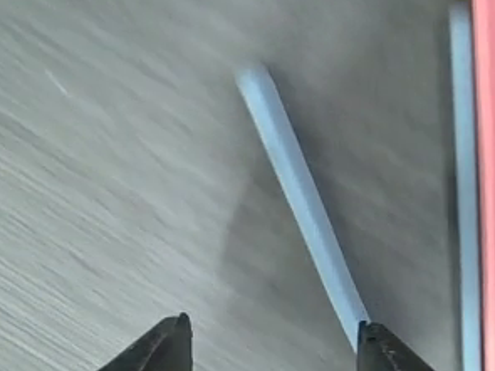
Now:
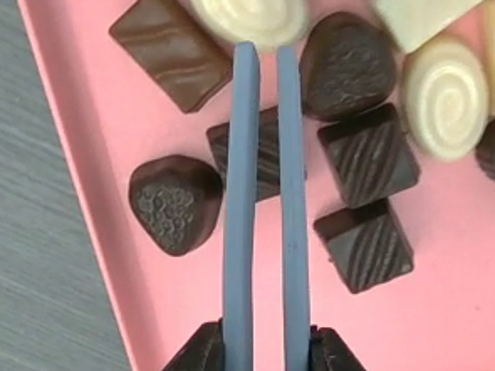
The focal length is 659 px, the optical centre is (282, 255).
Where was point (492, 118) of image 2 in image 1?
out of view
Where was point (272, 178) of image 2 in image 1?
out of view
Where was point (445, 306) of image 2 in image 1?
out of view
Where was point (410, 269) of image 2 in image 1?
out of view
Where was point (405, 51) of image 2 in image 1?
out of view
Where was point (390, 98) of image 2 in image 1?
out of view
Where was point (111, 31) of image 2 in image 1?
out of view
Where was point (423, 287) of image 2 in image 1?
out of view
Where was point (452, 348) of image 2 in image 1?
out of view
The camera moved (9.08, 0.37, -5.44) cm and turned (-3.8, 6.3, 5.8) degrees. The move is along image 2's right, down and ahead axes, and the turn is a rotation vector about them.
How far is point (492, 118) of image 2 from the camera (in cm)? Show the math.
Same point in image 1: out of view, so can't triangulate
Estimated depth ~ 20.0 cm
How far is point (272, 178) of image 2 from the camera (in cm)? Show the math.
Same point in image 1: out of view, so can't triangulate
Estimated depth ~ 19.6 cm
